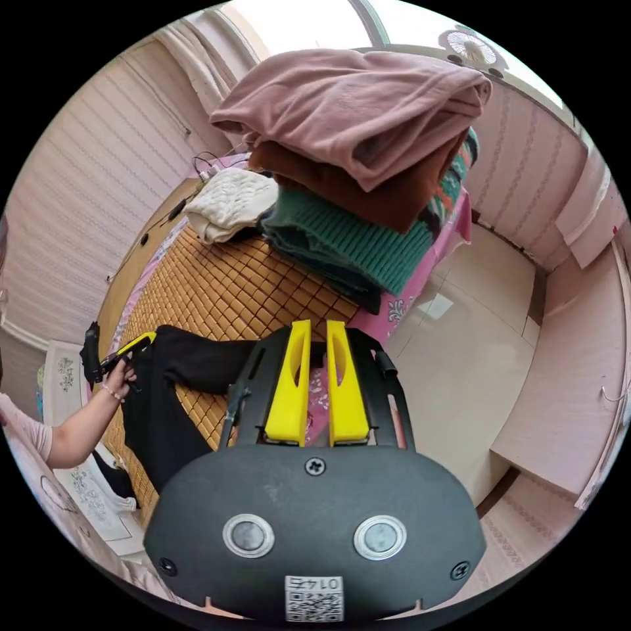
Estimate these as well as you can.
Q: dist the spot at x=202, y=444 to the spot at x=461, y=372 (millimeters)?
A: Somewhere around 1091 millimeters.
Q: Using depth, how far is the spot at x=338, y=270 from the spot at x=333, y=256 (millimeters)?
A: Roughly 47 millimeters.
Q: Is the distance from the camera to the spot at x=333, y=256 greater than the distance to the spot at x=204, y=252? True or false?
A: False
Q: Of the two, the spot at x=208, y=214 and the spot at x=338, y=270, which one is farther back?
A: It's the spot at x=208, y=214.
